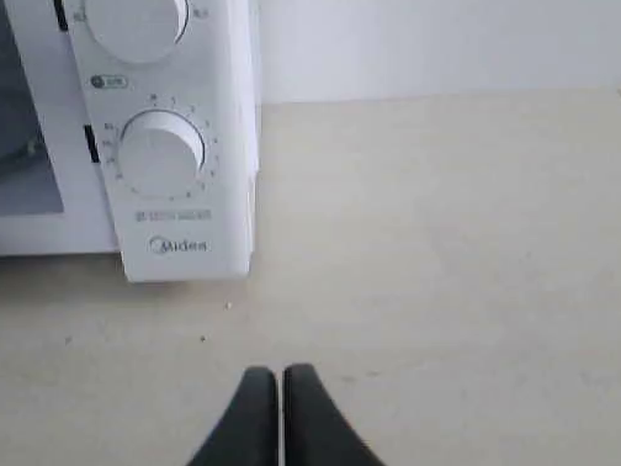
Moving sideways at a steady speed, the microwave at (x=73, y=114) would exit the picture quickest by heading which way, left or right?
left
With pixel x increasing to the right, is the image centre's x minus the microwave at (x=73, y=114)'s x-coordinate positive or negative?
positive
